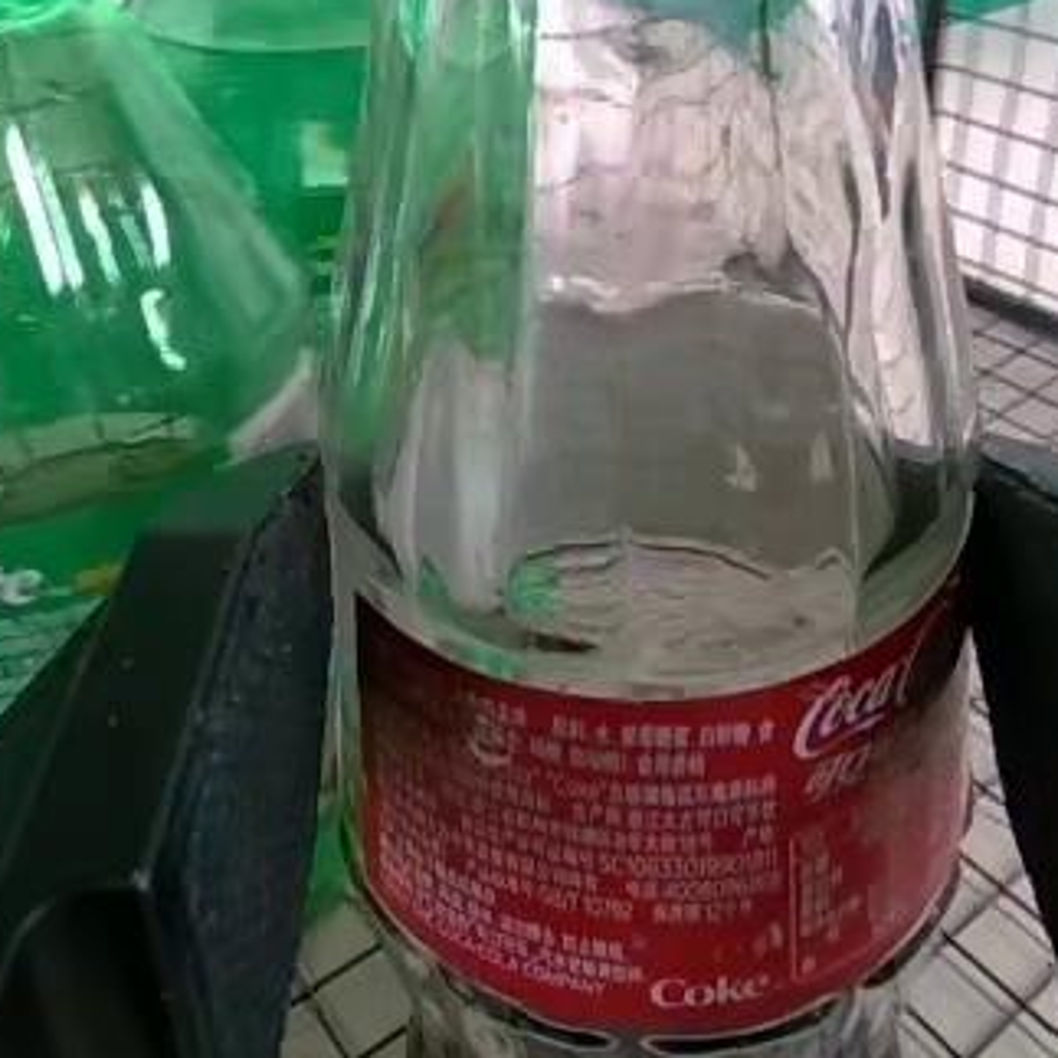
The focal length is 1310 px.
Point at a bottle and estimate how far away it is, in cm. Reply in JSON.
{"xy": [640, 761], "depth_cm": 8.1}
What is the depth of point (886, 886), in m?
0.092
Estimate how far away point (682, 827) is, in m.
0.083
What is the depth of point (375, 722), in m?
0.094
